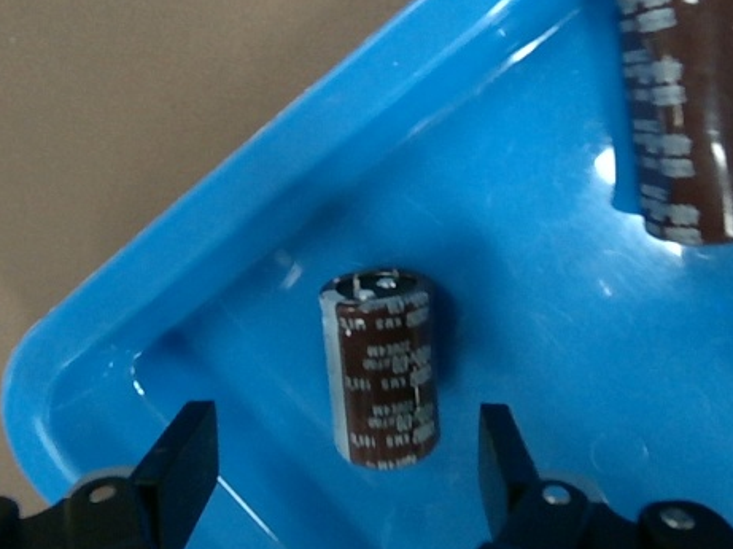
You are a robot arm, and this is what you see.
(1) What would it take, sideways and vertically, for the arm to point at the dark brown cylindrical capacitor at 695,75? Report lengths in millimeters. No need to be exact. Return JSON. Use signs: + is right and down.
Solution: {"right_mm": 77, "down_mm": -95}
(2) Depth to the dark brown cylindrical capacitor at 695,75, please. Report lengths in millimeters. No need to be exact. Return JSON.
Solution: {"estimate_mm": 131}
